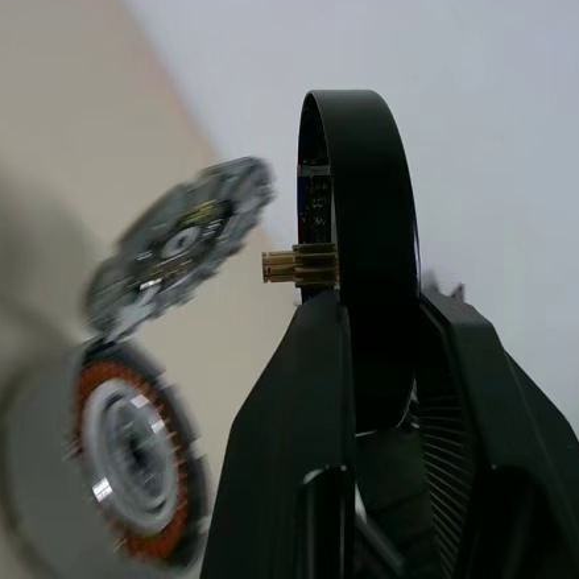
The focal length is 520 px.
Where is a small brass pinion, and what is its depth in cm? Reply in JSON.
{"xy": [298, 265], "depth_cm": 11.9}
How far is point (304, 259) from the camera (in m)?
0.119
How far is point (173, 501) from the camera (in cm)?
20.2
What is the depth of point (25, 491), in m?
0.160
